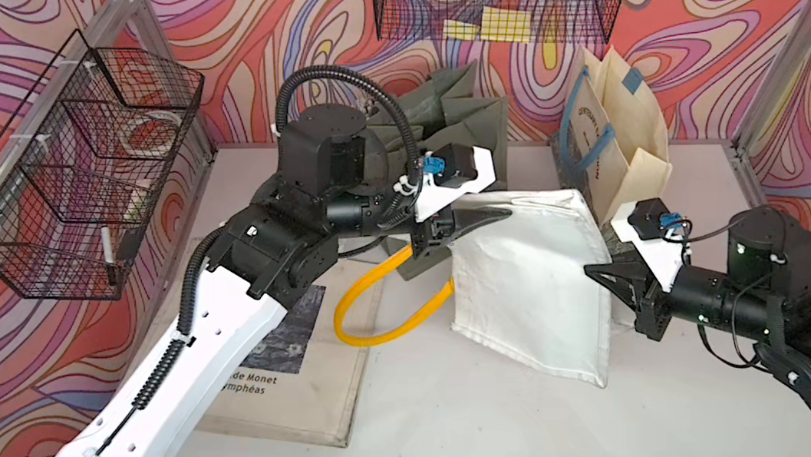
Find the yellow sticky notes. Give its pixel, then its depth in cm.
(493, 20), 92.7 cm
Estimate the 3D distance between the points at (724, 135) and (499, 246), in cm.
81.3
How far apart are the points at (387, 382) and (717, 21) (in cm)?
87.2
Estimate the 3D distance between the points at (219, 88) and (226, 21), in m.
0.159
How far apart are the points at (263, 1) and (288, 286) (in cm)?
72.7
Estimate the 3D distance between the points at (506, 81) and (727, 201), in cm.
53.8
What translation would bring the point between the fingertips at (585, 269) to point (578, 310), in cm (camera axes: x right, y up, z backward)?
0.0, -5.4, -3.0
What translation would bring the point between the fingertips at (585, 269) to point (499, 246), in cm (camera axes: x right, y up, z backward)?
-9.5, 2.1, -5.6
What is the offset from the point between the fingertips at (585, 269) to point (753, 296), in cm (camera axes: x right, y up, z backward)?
11.4, -0.6, 15.1
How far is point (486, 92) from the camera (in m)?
1.179
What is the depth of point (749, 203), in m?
1.158
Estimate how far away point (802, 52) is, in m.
1.051
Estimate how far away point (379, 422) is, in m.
0.857
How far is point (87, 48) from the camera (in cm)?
82.2
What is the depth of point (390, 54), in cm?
110.0
